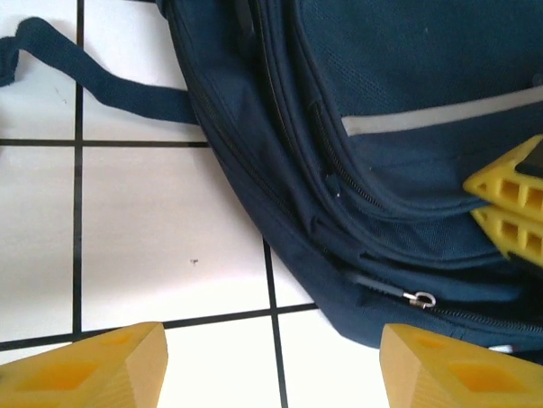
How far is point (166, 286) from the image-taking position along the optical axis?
7.15 inches

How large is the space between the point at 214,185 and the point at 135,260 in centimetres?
5.9

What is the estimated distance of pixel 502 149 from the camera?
0.637 ft

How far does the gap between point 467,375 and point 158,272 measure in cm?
14.9

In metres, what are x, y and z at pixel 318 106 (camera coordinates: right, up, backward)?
(0.021, 0.044, -0.161)

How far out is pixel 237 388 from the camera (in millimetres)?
179

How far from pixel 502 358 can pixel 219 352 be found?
140 mm

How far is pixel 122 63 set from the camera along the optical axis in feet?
0.68

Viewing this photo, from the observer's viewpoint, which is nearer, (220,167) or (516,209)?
(516,209)

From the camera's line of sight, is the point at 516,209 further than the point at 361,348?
No

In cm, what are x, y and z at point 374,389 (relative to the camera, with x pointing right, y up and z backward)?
(5.8, -10.5, -19.8)

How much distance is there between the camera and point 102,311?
170mm

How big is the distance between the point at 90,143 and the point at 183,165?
50mm

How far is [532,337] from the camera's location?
0.588ft

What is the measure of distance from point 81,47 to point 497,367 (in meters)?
0.24

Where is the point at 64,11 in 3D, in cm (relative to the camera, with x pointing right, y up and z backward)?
(-12.0, 11.1, -20.5)

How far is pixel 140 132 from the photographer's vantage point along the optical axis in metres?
0.20

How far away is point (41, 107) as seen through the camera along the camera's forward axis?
18.7 cm

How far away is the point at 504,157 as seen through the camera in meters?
0.17
